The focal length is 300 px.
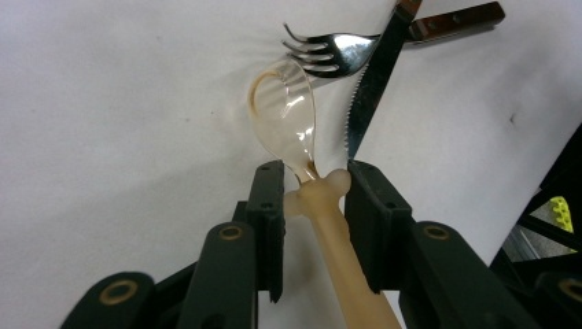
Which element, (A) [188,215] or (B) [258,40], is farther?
(B) [258,40]

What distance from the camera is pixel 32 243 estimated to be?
0.291 ft

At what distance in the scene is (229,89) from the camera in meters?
0.127

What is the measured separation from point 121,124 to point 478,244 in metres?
0.182

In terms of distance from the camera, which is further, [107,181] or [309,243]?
[309,243]

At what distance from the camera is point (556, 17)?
0.274 metres

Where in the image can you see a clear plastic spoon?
(284, 110)

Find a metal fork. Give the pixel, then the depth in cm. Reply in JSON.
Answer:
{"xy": [328, 51], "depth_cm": 15.2}

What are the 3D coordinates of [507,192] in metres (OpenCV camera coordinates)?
(0.134, 0.017, 0.184)

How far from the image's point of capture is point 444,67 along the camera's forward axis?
0.621 feet

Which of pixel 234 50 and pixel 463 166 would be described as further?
pixel 463 166

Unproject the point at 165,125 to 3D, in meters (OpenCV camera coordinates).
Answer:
(-0.048, -0.015, 0.113)

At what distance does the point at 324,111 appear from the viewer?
14.3 cm

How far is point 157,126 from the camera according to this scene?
0.365 feet

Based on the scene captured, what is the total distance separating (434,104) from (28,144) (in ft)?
0.625

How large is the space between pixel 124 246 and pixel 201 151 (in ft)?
0.138

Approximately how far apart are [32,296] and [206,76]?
94mm

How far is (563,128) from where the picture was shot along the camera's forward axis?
0.231m

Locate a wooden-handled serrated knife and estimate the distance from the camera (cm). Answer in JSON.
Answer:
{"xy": [371, 82], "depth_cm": 15.0}

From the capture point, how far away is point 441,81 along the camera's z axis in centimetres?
18.5
